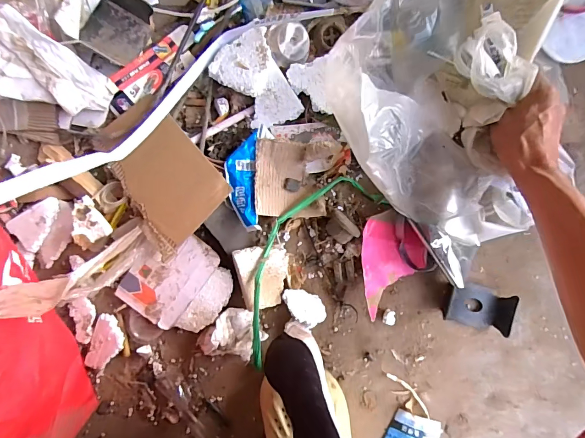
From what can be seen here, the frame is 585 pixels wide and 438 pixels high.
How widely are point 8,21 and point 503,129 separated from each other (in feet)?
1.71

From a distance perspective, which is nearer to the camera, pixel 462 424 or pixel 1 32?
pixel 1 32

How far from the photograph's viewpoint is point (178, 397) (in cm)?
45.3

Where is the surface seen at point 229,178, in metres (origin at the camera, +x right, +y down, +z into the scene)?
(-0.073, -0.047, 0.426)

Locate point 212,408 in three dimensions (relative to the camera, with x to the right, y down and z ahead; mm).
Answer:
(-100, 236, 455)

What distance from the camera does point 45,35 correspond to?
0.39 m

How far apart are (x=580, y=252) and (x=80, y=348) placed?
0.53 m

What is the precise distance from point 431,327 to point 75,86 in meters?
0.52

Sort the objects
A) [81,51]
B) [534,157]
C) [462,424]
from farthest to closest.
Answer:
[462,424] → [81,51] → [534,157]

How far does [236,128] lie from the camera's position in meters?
0.46

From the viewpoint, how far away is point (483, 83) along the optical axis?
1.204 ft

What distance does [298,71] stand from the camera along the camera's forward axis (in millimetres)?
436

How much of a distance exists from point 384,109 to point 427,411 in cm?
38.2

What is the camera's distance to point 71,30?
0.41 meters

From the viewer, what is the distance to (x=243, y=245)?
438 millimetres

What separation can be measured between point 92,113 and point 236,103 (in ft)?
0.56

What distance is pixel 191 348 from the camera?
453mm

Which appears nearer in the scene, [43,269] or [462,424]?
[43,269]

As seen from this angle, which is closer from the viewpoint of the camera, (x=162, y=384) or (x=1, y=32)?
(x=1, y=32)

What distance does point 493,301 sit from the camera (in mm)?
482

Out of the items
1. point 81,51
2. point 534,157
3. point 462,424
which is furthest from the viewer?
point 462,424

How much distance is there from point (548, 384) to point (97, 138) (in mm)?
659

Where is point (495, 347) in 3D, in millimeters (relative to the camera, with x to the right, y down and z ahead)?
(269, 170, 486)
